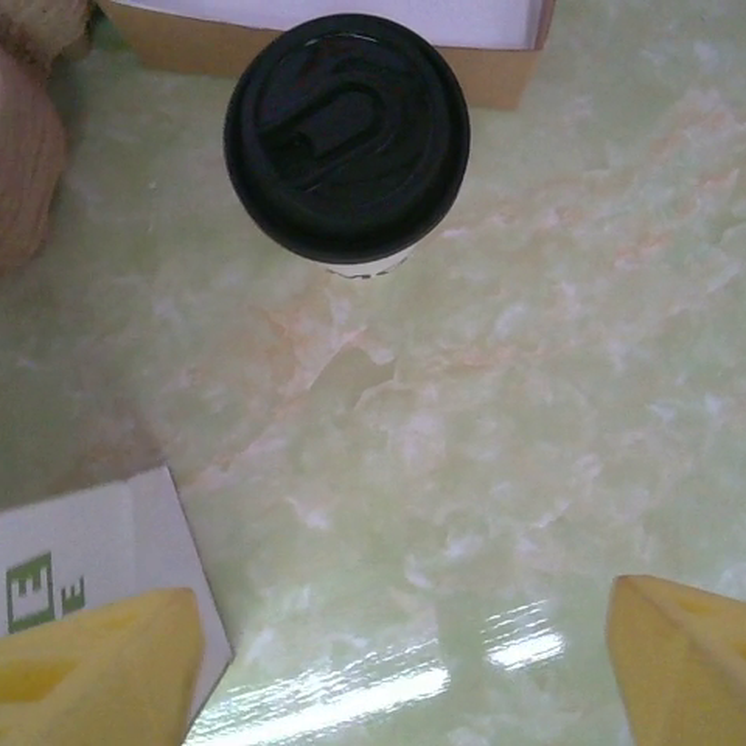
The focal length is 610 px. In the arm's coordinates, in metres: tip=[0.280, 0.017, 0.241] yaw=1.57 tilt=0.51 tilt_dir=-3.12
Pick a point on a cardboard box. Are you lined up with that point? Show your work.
Cardboard box: pixel (493, 39)
Spot straight below the gripper: (407, 474)
Error right in the picture ~ 0.048 m
Error up in the picture ~ 0.217 m
Picture right, in the arm's axes = (cos(yaw), sin(yaw)) = (cos(1.57), sin(1.57)) = (0.001, 1.000)
Picture up, in the arm's axes = (-sin(yaw), cos(yaw)) = (-1.000, 0.001)
Move = error right * picture right + error up * picture up = 0.048 * (0.001, 1.000) + 0.217 * (-1.000, 0.001) = (-0.217, 0.048) m
Goal = tip + move = (0.280, 0.017) + (-0.217, 0.048) = (0.063, 0.065) m
Distance to move = sqrt((-0.217)**2 + 0.048**2) = 0.222 m
Lined up (within 0.02 m)? 0.222 >= 0.02, so no
